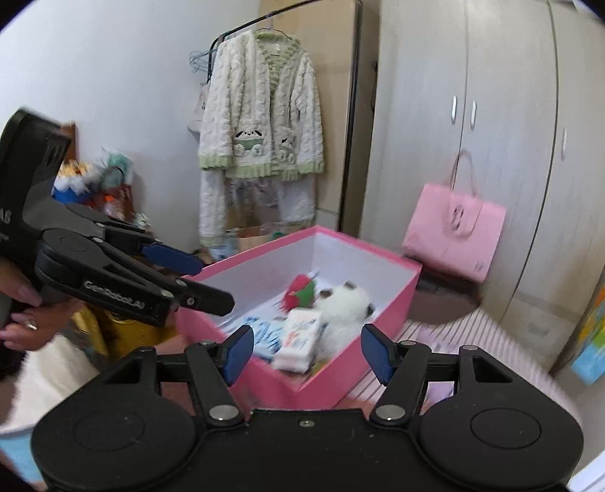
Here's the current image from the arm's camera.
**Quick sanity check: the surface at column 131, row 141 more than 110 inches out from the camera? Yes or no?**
no

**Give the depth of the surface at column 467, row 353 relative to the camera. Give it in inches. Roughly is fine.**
3

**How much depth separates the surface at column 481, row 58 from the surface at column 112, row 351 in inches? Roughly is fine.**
13

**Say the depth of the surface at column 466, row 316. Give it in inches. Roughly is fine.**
20

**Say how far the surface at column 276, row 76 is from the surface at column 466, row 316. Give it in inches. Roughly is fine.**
43

